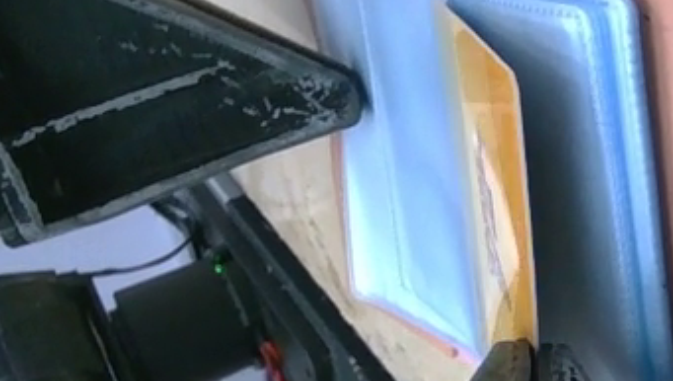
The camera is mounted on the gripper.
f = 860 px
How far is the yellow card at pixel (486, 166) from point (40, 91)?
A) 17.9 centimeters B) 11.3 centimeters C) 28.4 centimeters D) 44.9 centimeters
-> B
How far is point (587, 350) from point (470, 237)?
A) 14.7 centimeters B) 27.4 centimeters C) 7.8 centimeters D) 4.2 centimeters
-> D
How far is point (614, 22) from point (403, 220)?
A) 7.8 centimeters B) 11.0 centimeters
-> B
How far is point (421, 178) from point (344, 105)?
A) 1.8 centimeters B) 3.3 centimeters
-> B
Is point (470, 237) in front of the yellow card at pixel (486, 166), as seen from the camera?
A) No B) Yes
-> A
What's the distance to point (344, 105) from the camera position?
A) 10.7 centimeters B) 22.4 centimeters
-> B
